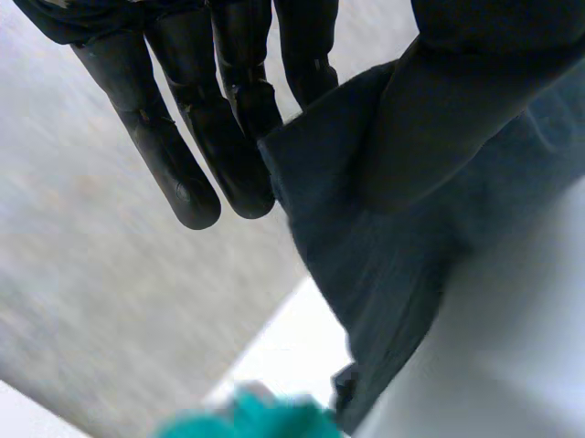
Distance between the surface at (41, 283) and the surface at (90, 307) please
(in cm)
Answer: 8.5 cm
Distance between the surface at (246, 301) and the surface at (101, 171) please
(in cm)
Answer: 34.0 cm
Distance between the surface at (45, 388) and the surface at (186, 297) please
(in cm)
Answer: 26.8 cm
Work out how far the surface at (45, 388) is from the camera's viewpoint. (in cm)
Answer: 59.3 cm
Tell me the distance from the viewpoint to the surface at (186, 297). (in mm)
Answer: 644 mm
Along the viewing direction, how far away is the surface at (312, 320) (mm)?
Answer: 560 mm
